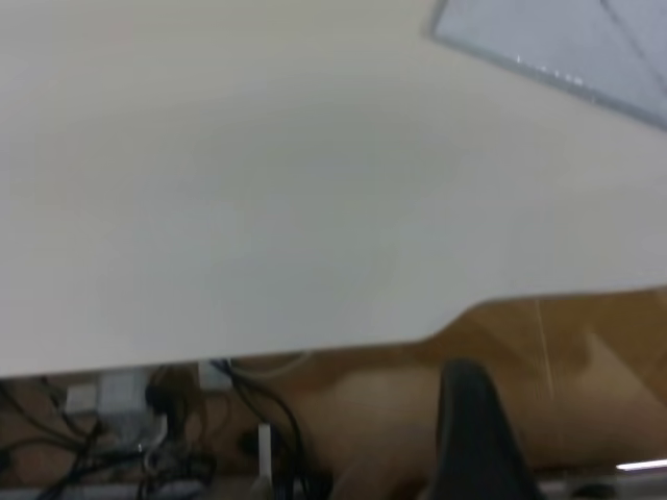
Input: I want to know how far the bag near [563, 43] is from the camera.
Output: Looks like 19.1 in.
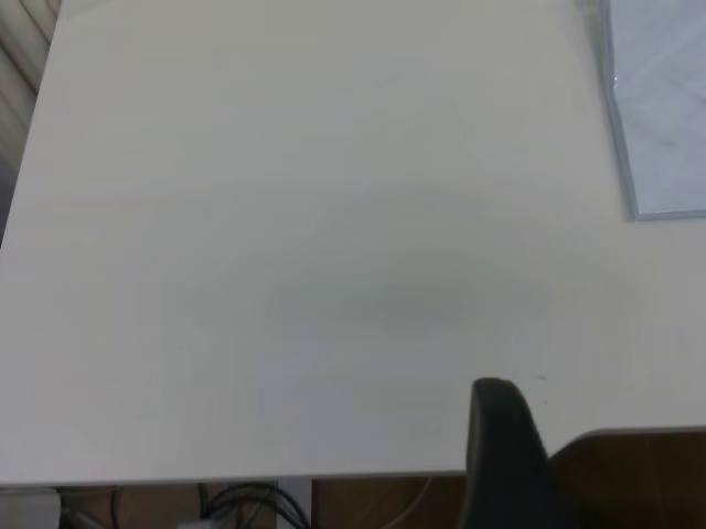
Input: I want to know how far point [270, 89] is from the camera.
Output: Looks like 23.7 in.
